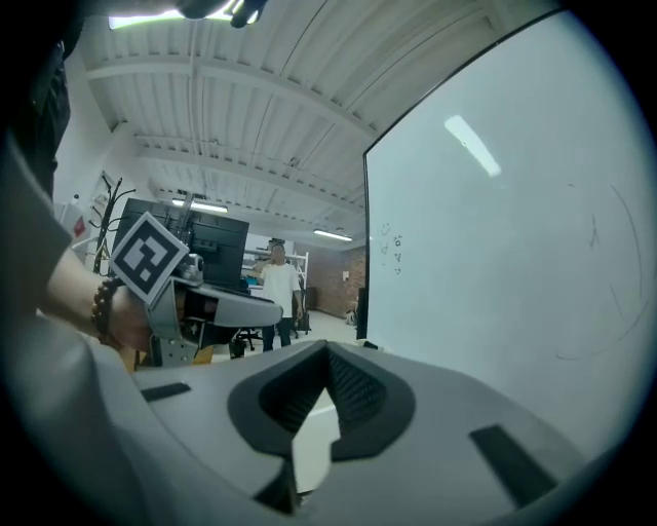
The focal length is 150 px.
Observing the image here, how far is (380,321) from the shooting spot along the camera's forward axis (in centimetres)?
42.1

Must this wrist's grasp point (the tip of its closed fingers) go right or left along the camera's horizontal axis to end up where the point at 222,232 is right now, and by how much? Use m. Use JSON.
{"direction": "left", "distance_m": 0.924}

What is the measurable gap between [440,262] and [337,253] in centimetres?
442.1

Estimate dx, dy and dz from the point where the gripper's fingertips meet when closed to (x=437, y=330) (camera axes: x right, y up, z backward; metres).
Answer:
(0.230, -0.089, -0.159)

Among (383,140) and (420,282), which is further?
(383,140)

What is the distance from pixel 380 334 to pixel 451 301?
22.7cm

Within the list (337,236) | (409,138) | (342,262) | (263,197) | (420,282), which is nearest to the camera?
(420,282)

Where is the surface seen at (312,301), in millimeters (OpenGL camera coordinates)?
(-559, -1328, -5021)

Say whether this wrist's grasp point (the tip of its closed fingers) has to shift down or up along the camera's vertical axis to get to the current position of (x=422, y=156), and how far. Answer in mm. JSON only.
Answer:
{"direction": "up", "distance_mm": 331}

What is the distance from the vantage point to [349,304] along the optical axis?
4.349m

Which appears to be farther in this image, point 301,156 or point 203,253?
point 301,156

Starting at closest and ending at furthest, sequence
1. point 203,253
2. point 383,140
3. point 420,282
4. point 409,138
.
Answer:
point 420,282, point 409,138, point 383,140, point 203,253

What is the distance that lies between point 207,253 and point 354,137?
6.677 feet

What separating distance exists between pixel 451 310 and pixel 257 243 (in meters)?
4.654

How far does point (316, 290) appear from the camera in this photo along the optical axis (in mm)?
4971

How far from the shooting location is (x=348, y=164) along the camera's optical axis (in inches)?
83.43

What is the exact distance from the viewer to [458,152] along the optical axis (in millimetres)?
239

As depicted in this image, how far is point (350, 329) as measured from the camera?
12.234 ft

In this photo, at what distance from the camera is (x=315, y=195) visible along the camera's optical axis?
110.65 inches

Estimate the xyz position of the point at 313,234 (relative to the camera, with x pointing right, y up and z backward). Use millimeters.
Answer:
(-464, 783, -4473)

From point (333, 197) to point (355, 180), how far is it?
643 millimetres

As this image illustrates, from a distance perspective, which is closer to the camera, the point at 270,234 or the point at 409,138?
the point at 409,138

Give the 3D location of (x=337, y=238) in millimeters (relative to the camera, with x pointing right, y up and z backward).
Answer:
(229, 668, -4527)

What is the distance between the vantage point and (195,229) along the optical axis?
3.342 ft

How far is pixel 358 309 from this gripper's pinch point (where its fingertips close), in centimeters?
42.1

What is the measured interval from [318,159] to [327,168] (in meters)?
0.242

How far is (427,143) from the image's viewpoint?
311 millimetres
